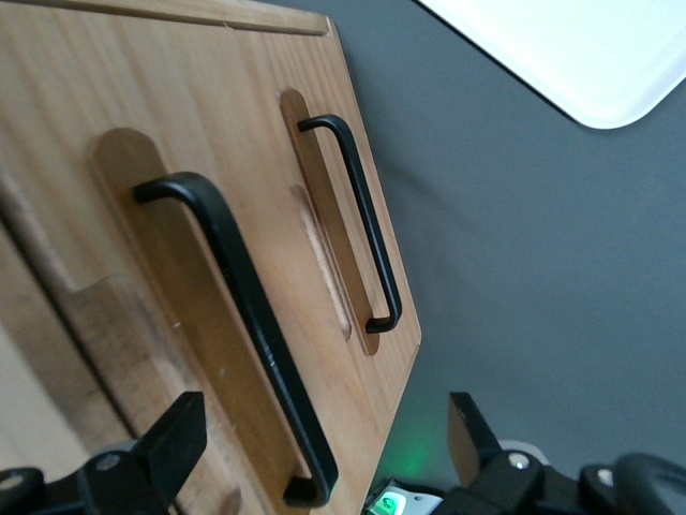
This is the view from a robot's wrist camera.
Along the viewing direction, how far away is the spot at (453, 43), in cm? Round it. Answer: approximately 34 centimeters
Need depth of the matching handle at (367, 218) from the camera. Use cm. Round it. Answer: approximately 29 centimeters
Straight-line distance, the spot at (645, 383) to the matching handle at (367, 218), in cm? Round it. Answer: approximately 34 centimeters
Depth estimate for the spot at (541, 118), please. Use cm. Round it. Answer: approximately 34 centimeters
